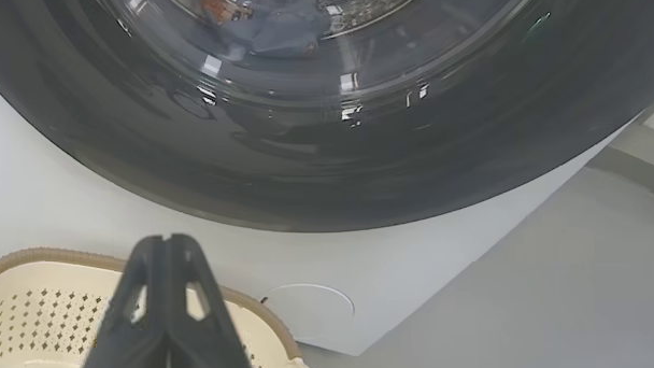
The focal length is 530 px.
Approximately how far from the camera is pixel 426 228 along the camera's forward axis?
44.9 cm

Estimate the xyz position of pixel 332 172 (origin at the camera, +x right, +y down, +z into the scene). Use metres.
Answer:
(0.003, -0.007, 0.367)

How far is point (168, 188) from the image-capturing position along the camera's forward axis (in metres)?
0.349

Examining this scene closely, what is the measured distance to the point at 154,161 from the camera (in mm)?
337

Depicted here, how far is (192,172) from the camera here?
34.8 cm

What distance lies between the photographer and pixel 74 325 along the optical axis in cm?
43.3

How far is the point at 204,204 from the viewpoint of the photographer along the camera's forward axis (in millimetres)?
365

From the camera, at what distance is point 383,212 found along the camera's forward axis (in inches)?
15.16

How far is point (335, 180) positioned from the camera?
36.9 centimetres

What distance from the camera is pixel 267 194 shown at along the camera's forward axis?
36.8cm
